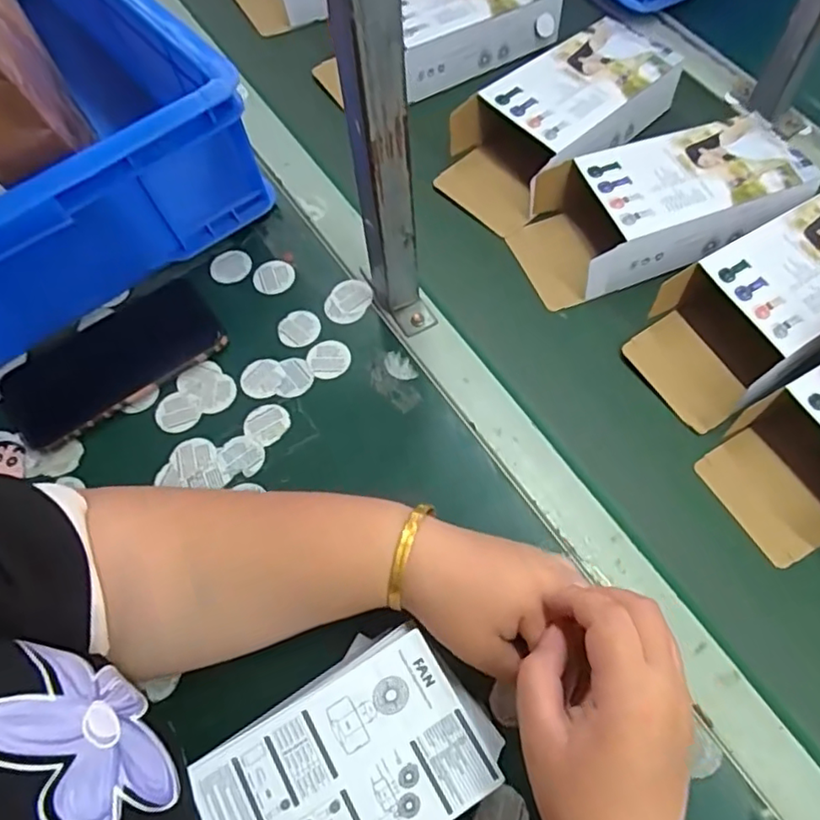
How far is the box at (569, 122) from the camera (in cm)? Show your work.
Opposite edges: (449, 199), (649, 39)
Real size ≈ 24.3 cm
Size in the image = √((649 − 449)² + (199 − 39)²) = 256 px
Focal length ≈ 590 px
Depth = focal length × real size ÷ size in the image = 590 × 24.3 ÷ 256 = 56.0 cm
